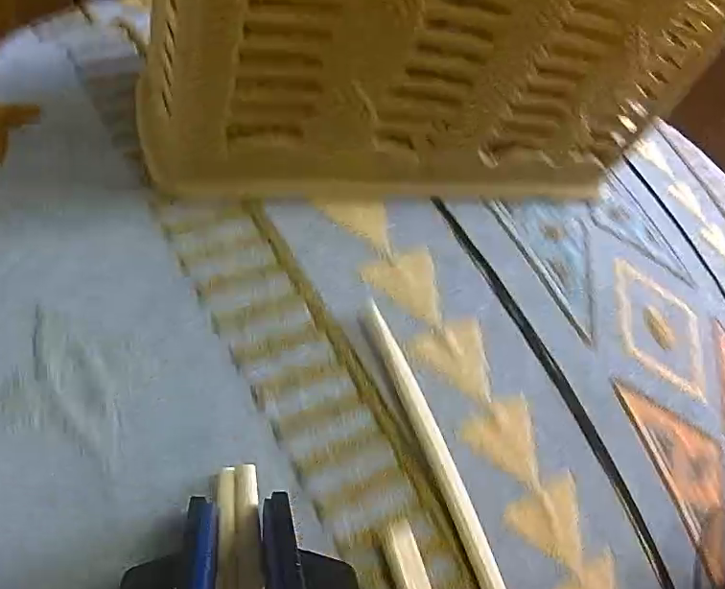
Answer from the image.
How far does point (435, 122) lie from the point of view of this shot?
(A) 2 centimetres
(B) 4 centimetres
(C) 17 centimetres
(D) 8 centimetres
Answer: (C)
For my depth test, please say which of point (293, 190) and point (72, 449) is the farther object.
(A) point (293, 190)
(B) point (72, 449)
Answer: (A)
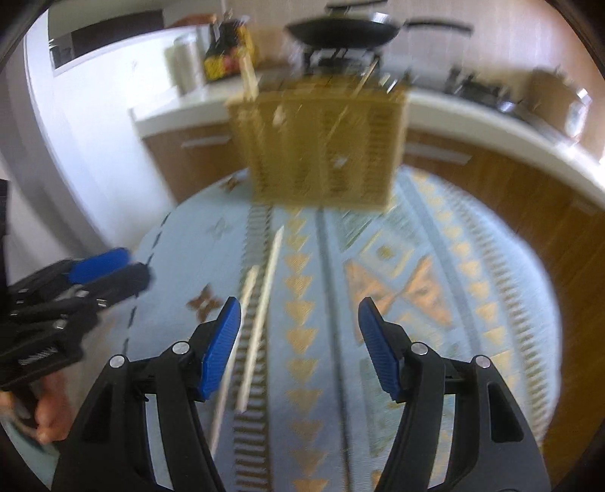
How far does point (450, 331) lie from the point of view of this shot?
(A) 11 centimetres
(B) 17 centimetres
Answer: (B)
For my depth test, please say which of point (360, 372) and point (173, 321) is the farther object.
(A) point (360, 372)
(B) point (173, 321)
Answer: (B)
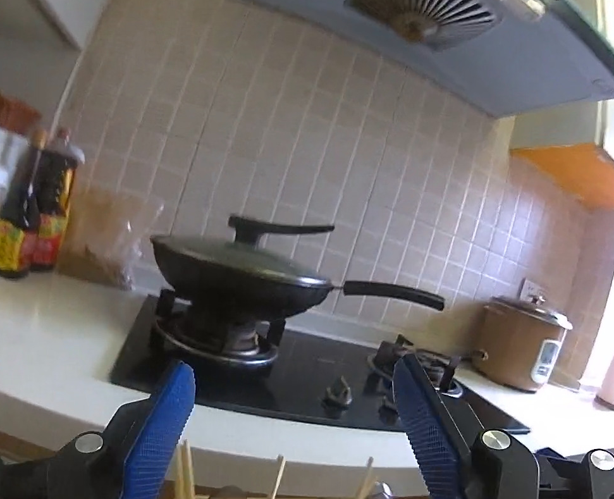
How far does point (485, 86) lie from the point of view of this shot?
(A) 94 centimetres
(B) 149 centimetres
Answer: (A)
For my depth test, please say which of point (541, 411) and point (504, 129) is the farther object.
(A) point (504, 129)
(B) point (541, 411)
Answer: (A)
